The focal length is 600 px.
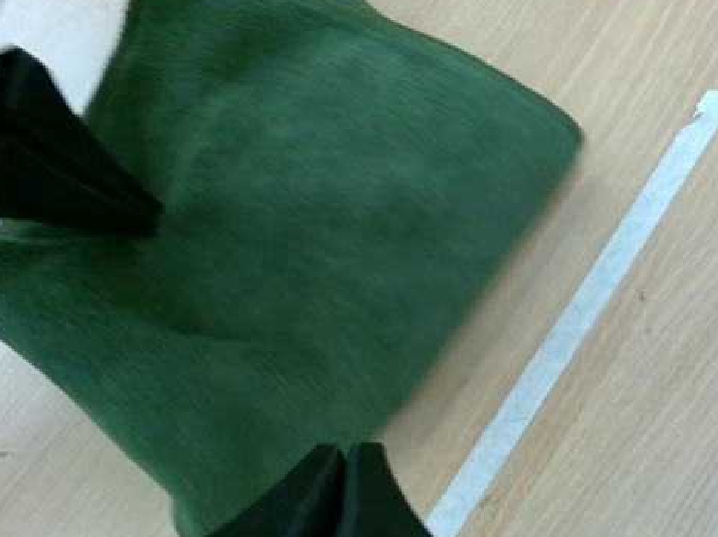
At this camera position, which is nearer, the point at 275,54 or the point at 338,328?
the point at 338,328

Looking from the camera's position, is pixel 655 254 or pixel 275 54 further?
pixel 275 54

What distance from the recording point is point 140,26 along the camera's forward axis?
0.265 meters

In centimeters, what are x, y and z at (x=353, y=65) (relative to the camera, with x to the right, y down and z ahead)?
(-0.2, -8.2, 24.7)

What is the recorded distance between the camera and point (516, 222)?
0.743ft

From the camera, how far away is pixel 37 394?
0.256m

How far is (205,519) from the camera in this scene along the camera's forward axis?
0.654 feet

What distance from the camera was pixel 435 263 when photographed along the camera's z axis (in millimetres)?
222

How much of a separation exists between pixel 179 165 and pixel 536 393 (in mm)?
166

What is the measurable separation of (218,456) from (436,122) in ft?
0.483

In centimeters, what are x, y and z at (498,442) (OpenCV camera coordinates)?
(5.2, 6.5, 21.4)

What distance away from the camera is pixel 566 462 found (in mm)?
207

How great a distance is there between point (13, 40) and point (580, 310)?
300 mm

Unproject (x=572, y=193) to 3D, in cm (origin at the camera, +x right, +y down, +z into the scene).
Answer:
(8.7, -3.1, 23.8)

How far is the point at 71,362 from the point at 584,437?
185 millimetres

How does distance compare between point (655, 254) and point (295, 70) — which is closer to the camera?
point (655, 254)

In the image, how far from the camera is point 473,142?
230 mm

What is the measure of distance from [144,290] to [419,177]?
0.367 ft

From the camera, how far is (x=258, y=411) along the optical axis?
21.0cm

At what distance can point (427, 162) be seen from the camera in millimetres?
231

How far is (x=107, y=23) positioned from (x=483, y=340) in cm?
23.9
